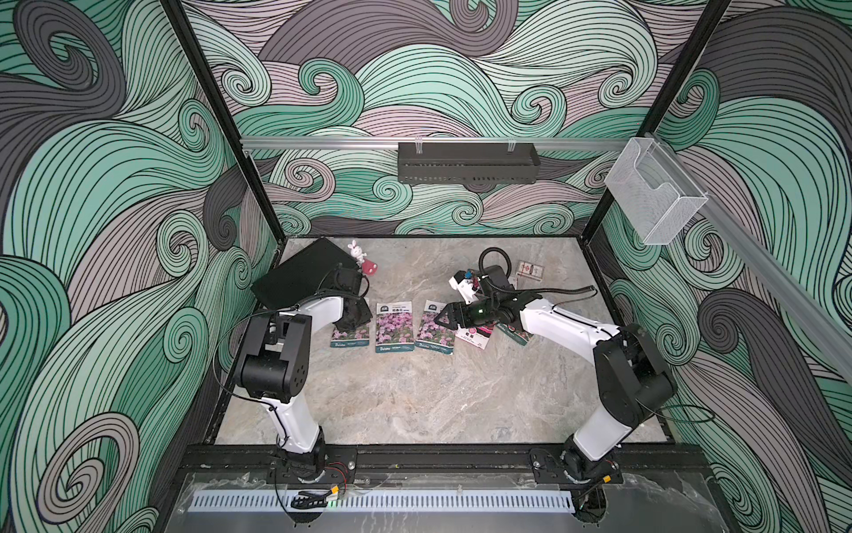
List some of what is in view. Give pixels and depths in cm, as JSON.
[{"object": "mixed daisy flower seed packet", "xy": [520, 337], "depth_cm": 95.8}, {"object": "pink mushroom toy", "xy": [370, 268], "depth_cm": 111.7}, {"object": "white slotted cable duct", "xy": [234, 502], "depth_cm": 71.1}, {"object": "black base rail", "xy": [197, 465], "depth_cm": 75.5}, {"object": "white rabbit figurine", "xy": [356, 252], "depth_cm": 108.8}]
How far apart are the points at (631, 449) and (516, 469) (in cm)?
29.0
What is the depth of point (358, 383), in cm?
87.7
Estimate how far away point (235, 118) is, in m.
0.927
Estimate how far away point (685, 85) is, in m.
0.822
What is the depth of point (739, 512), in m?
0.685
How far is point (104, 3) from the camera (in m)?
0.580
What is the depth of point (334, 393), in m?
0.860
